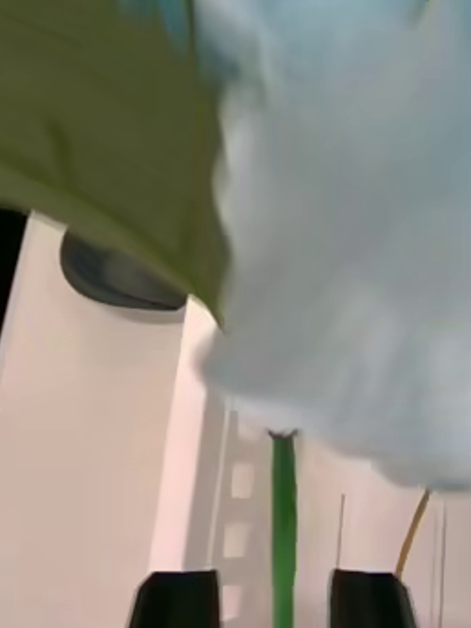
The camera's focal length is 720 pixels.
pixel (48, 340) depth: 47.4 cm
depth at pixel (409, 552): 35.1 cm
pixel (2, 539) depth (from camera): 45.0 cm
depth at pixel (177, 563): 29.8 cm
estimated depth of pixel (66, 371): 46.1 cm
depth at pixel (223, 455): 33.1 cm
